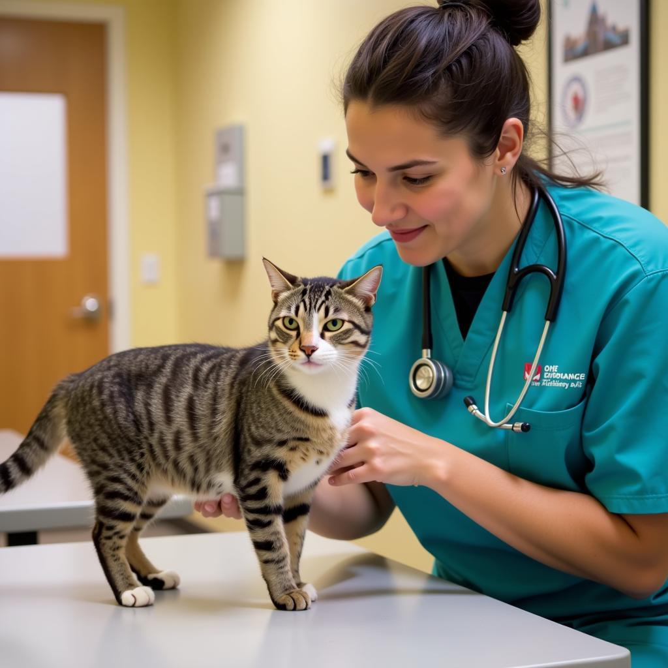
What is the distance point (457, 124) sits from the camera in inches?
47.1

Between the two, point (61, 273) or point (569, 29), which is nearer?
point (569, 29)

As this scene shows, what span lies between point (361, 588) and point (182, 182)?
3.66m

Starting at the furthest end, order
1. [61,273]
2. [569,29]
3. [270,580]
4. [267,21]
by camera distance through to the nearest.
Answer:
1. [61,273]
2. [267,21]
3. [569,29]
4. [270,580]

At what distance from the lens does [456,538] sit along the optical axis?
4.52 ft

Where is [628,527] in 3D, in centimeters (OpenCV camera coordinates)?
(39, 26, 117)

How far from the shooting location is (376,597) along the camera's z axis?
3.77 feet

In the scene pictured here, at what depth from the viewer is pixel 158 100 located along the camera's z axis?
4621 millimetres

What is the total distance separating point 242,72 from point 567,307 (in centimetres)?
296

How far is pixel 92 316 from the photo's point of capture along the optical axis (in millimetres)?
4562

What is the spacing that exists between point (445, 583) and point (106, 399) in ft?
1.78

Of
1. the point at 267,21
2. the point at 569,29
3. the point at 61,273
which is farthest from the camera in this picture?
the point at 61,273

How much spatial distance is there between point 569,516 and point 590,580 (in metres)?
0.14

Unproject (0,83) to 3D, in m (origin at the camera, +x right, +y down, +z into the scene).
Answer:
(-1.65, -1.24, 4.31)

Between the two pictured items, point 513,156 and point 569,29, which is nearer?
point 513,156

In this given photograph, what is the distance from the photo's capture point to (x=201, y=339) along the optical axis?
4402 mm

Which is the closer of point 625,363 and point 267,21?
point 625,363

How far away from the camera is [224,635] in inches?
39.1

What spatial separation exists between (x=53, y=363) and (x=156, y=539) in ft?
10.7

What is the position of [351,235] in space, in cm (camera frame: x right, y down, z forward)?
(6, -34, 303)

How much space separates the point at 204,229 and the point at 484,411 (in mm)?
3167

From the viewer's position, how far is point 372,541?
308 cm

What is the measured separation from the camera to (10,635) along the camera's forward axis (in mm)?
1004
